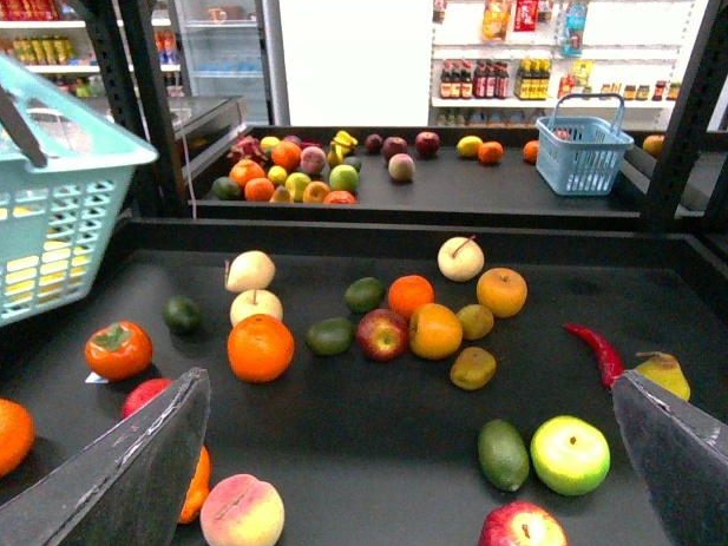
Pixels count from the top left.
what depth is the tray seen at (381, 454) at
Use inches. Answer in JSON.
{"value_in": 23.5}
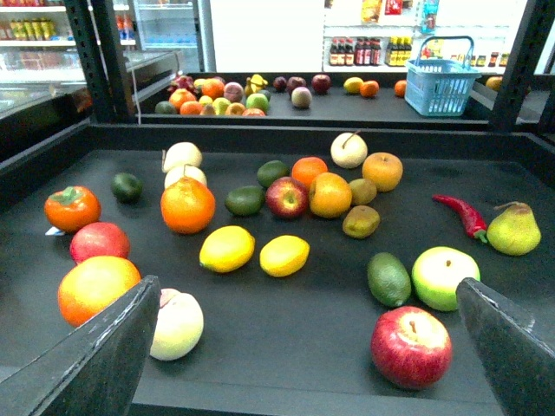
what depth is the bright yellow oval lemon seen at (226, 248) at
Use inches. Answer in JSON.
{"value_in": 21.0}
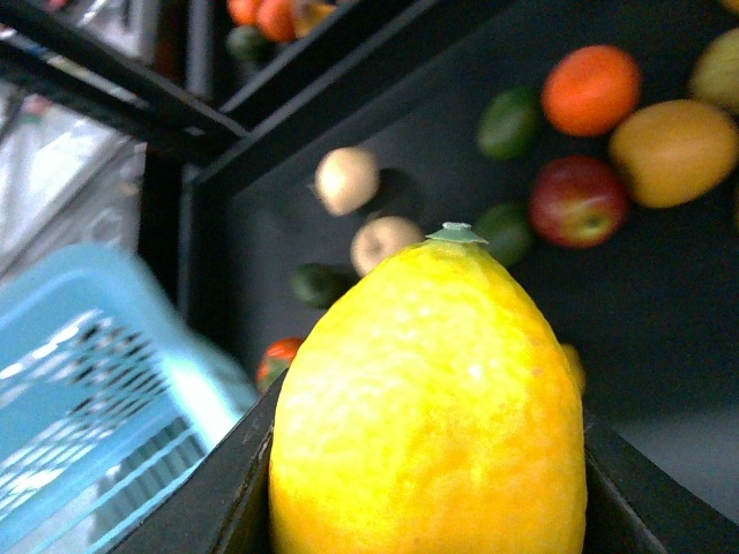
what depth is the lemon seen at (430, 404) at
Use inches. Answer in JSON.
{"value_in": 2.4}
